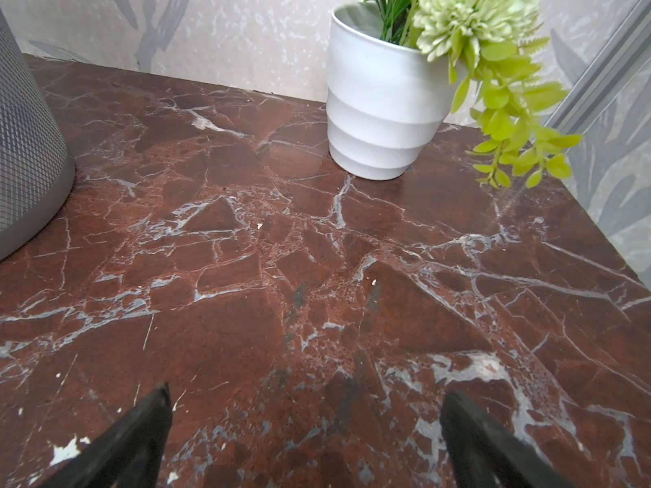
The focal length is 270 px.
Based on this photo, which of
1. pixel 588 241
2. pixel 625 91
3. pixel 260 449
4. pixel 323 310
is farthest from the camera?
pixel 625 91

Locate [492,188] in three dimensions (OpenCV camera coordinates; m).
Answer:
(0.183, -0.057, 0.321)

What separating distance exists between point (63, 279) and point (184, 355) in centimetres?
9.9

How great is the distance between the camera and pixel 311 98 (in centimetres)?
40.3

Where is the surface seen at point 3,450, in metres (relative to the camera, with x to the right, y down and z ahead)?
(-0.149, 0.090, 0.113)

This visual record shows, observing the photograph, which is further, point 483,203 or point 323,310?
point 483,203

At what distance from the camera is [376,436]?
15.0 centimetres

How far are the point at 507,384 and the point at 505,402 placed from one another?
1.2 centimetres

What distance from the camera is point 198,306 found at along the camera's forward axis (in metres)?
0.175

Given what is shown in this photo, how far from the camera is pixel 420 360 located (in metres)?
0.181

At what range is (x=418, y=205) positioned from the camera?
28.0cm

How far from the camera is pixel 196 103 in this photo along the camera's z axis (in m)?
0.333

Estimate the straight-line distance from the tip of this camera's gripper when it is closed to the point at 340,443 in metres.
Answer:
0.071

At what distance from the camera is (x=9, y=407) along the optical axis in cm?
12.3

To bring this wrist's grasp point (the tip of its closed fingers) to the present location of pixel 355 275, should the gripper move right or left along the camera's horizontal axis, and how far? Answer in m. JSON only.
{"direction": "right", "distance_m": 0.031}

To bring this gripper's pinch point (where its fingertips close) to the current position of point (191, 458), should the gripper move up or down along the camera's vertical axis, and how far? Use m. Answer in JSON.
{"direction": "down", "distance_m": 0.046}

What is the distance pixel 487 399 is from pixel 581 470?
51mm

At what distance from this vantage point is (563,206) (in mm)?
324

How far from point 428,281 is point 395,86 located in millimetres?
141

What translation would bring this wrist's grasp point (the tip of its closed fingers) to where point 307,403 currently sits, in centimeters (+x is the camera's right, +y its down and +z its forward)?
(-0.1, 3.2, 5.9)

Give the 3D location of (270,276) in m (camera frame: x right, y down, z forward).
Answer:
(-0.041, 0.023, 0.198)

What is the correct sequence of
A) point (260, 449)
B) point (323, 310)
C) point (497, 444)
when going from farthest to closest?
point (323, 310) > point (260, 449) > point (497, 444)

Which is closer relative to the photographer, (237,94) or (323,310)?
(323,310)

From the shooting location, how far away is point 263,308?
182mm

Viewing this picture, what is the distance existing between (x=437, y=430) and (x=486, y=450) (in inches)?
3.86

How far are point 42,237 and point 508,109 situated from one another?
1.043 ft

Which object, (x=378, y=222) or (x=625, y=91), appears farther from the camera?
(x=625, y=91)
